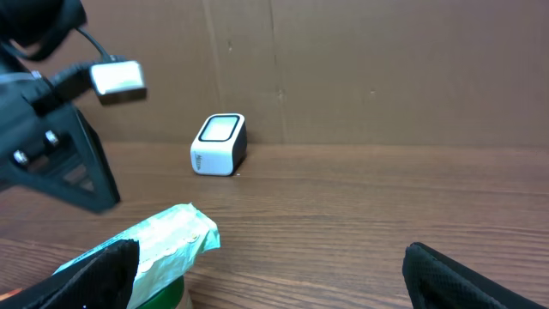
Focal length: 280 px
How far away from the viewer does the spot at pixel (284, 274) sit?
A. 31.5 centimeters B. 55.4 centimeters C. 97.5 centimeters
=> A. 31.5 centimeters
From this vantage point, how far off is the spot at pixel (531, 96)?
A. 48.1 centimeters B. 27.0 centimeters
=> A. 48.1 centimeters
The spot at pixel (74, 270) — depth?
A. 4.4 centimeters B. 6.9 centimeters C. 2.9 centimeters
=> B. 6.9 centimeters
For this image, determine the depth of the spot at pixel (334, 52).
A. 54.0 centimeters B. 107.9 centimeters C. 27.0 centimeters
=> A. 54.0 centimeters
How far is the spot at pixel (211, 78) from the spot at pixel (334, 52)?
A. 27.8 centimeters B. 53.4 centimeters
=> A. 27.8 centimeters
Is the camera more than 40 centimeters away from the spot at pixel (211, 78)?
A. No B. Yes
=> B. Yes
